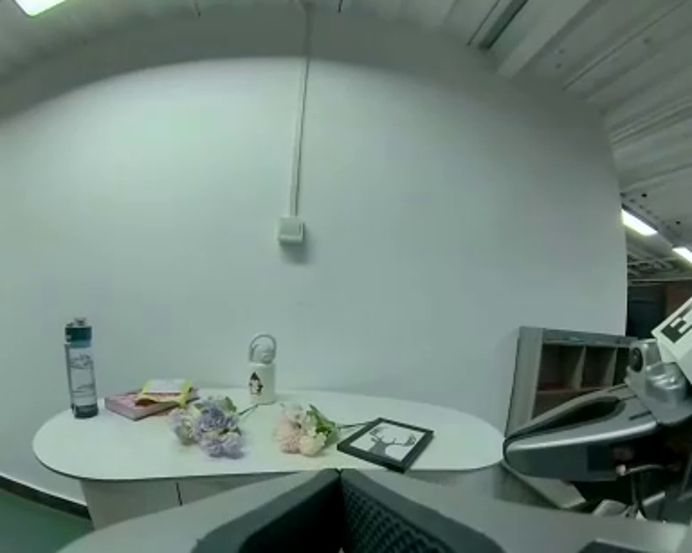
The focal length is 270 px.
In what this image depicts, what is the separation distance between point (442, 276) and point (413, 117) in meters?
0.70

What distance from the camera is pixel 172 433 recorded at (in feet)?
1.58

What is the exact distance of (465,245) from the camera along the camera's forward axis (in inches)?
42.73

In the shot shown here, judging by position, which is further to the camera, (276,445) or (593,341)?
(593,341)

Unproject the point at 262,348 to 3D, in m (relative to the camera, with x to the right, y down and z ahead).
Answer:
(-0.249, 0.207, 0.760)

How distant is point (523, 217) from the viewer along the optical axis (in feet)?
3.81

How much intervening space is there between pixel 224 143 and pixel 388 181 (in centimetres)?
64.9

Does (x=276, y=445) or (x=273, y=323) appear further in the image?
(x=273, y=323)

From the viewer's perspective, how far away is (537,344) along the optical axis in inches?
37.57

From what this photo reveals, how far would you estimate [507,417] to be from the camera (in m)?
1.02

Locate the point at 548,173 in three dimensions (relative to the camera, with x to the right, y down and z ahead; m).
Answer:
(1.027, -0.571, 1.230)

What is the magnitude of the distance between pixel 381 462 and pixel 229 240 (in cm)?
85.8

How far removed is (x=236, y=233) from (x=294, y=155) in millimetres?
368

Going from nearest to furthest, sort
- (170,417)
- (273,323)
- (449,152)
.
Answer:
1. (170,417)
2. (273,323)
3. (449,152)

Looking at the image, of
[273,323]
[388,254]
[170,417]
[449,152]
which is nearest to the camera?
[170,417]

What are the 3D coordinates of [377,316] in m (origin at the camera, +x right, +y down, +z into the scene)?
(0.116, 0.143, 0.987)

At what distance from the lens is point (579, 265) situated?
3.921ft

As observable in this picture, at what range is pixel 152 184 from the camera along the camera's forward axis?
3.064 feet

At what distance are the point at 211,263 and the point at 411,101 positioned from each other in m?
1.08

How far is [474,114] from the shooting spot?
1.20m

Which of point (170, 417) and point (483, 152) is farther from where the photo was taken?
point (483, 152)

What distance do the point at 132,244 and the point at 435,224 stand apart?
1.17m

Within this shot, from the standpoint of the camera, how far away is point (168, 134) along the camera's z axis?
971 millimetres
